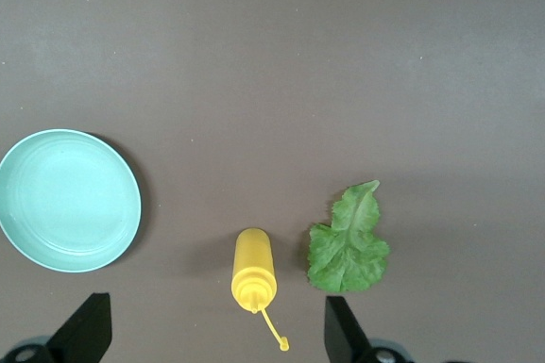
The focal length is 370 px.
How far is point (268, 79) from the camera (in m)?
0.475
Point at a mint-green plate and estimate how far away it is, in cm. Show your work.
Pixel: (67, 202)
Edges: (67, 130), (67, 272)
Span in pixels = 272 - 130 = 142 px
Real span ≈ 19.6 cm
Depth = focal length × real span / span in pixels = 370 × 19.6 / 142 = 51.1 cm
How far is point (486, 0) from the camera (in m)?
0.454
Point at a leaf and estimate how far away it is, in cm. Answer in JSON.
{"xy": [347, 256], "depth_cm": 50.5}
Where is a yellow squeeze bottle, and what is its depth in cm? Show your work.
Pixel: (254, 280)
Edges: (233, 295), (276, 287)
Span in pixels = √((276 - 233)² + (295 - 287)²) = 44 px
Real span ≈ 4.5 cm
Depth = focal length × real span / span in pixels = 370 × 4.5 / 44 = 37.8 cm
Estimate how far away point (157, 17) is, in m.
0.463
